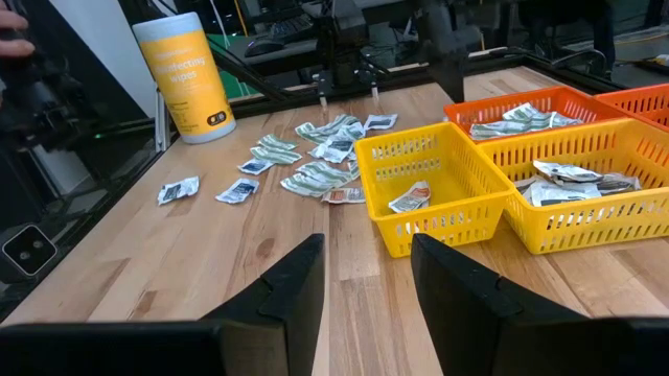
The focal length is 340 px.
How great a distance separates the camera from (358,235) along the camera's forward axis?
13.08 inches

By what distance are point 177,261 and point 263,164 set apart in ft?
0.658

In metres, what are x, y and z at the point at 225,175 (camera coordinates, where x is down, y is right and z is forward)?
(-0.021, -0.169, 0.498)

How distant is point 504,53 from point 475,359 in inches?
32.05

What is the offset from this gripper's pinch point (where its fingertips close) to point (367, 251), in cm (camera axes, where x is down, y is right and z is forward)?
(3.7, 1.4, 20.2)

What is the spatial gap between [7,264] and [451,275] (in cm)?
44.9

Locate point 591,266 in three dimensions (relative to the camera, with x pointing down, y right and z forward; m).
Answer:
(0.057, 0.187, 0.251)

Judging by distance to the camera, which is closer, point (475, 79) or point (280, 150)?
point (280, 150)

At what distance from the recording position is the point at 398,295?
0.262 meters

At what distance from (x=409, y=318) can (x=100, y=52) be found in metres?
2.956

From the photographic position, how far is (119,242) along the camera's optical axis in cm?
39.8

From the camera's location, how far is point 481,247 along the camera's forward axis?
0.288m

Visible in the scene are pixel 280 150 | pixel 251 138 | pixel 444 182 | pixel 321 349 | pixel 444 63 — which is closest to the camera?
pixel 321 349

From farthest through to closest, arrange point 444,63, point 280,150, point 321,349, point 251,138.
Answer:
point 251,138 → point 280,150 → point 444,63 → point 321,349

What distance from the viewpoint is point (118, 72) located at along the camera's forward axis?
2.481 metres

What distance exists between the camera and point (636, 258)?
9.86 inches

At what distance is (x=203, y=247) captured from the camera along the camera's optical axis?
1.183ft

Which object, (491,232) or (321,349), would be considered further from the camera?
(491,232)

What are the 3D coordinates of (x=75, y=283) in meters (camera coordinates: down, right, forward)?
(0.097, -0.275, 0.349)

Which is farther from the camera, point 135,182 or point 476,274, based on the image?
point 135,182

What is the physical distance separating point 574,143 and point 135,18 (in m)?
0.700

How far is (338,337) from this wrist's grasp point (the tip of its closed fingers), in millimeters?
158

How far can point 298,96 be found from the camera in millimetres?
730

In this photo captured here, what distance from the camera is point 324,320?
0.840ft

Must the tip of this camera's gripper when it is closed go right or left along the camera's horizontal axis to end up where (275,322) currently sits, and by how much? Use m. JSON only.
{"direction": "left", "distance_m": 0.021}

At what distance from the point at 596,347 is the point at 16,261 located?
47.7cm

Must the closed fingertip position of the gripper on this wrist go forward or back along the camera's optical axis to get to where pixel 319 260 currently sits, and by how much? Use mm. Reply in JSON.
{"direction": "back", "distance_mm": 20}
